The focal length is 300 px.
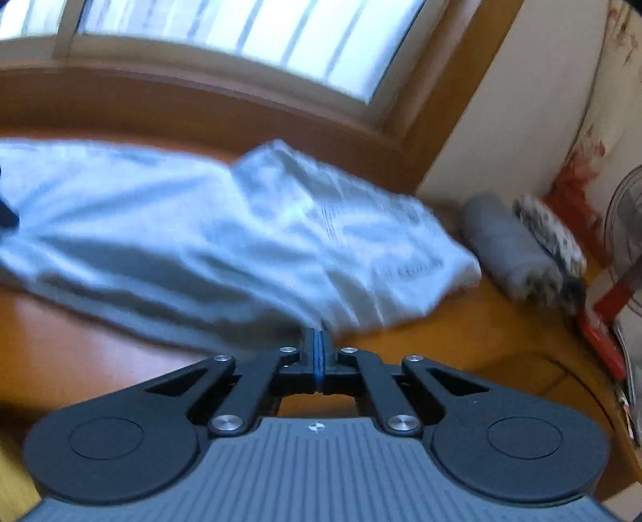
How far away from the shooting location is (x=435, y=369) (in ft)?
0.282

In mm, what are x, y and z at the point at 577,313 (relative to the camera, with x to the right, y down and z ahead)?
(392, 59, 345)

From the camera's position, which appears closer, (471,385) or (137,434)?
(137,434)

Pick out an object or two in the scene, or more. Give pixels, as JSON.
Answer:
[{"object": "jeans", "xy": [225, 237]}, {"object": "rolled grey garment", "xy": [505, 245]}, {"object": "fan", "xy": [626, 233]}]

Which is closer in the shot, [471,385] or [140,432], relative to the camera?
[140,432]

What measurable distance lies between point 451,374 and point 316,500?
57 millimetres

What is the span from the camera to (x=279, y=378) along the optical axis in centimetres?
9.0

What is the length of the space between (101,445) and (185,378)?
0.118 feet

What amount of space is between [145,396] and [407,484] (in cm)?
6.7

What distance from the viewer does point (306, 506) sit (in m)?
0.040

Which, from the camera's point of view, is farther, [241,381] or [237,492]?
[241,381]

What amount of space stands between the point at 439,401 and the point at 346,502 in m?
0.038

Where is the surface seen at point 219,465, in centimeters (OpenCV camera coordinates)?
(-2.2, 3.8, 4.8)

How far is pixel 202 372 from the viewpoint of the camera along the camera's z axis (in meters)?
0.082

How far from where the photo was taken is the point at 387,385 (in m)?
0.078

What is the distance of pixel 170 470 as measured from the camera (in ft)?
0.142

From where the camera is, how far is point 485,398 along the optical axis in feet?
0.218

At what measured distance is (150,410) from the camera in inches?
2.36
